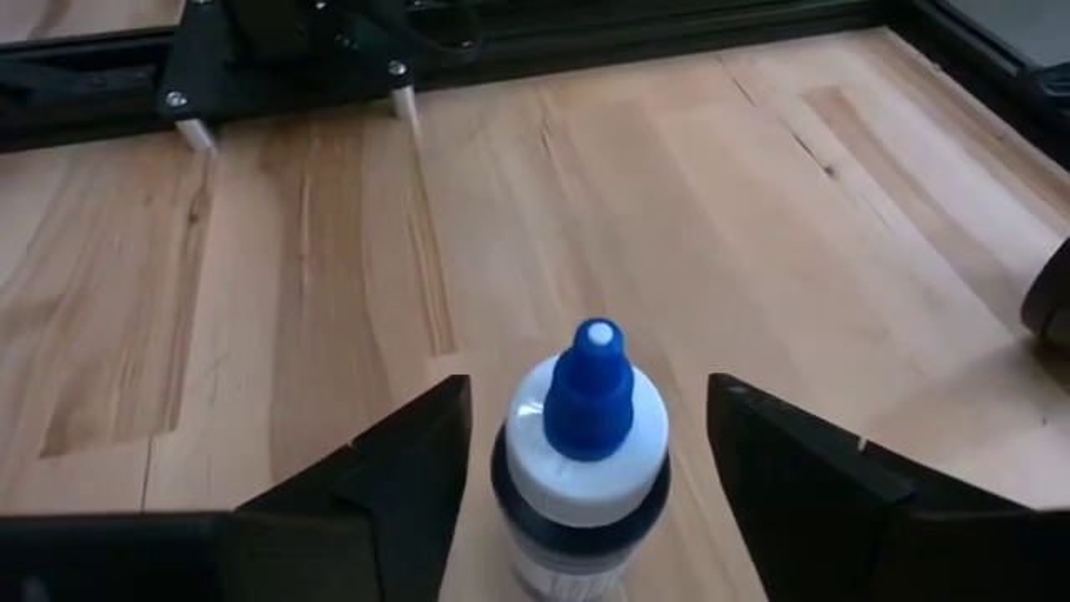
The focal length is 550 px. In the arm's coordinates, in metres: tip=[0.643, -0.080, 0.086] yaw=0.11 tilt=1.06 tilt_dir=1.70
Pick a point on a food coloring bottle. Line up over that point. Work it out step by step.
Food coloring bottle: pixel (585, 448)
Going straight down, the gripper lands at: (591, 529)
Gap right in the image ≈ -0.004 m
Gap up in the image ≈ -0.020 m, after correcting for the viewing angle (in raw pixels, the point is above the landing spot)
Image right, in the arm's axes = (cos(yaw), sin(yaw)) = (cos(0.11), sin(0.11)) = (0.994, 0.110)
Image up, in the arm's axes = (-sin(yaw), cos(yaw)) = (-0.110, 0.994)
Move = gap right × image right + gap up × image up = -0.004 × (0.994, 0.110) + (-0.020) × (-0.110, 0.994) = (-0.002, -0.020) m
Target = tip + move = (0.643, -0.080) + (-0.002, -0.020) = (0.641, -0.100) m
Distance to move = √((-0.002)² + (-0.020)²) = 0.02010 m
Lined up before the move (within 0.02 m)? 0.02010 ≥ 0.02, so no
